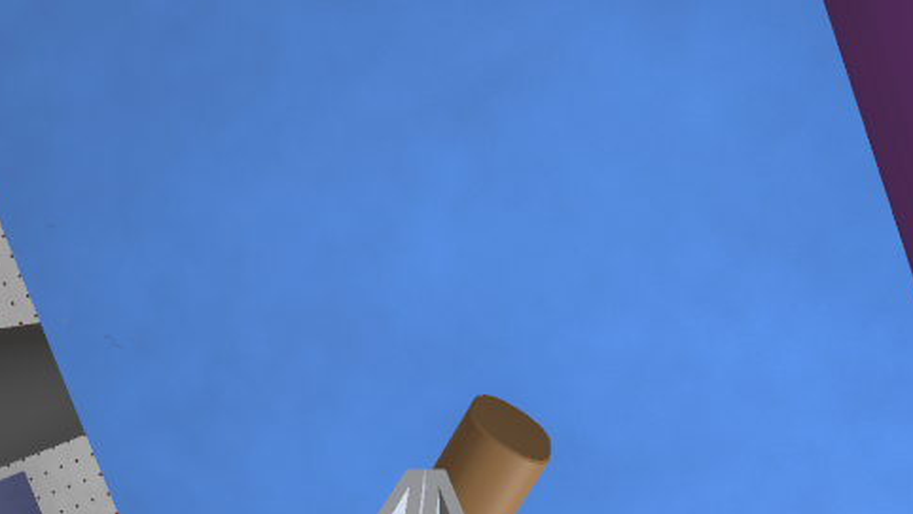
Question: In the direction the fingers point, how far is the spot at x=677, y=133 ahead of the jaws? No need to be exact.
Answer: Approximately 2 inches

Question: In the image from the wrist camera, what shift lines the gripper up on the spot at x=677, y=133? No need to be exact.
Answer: Right: 3 inches, up: 3 inches

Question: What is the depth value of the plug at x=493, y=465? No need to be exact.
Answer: Approximately 5 inches

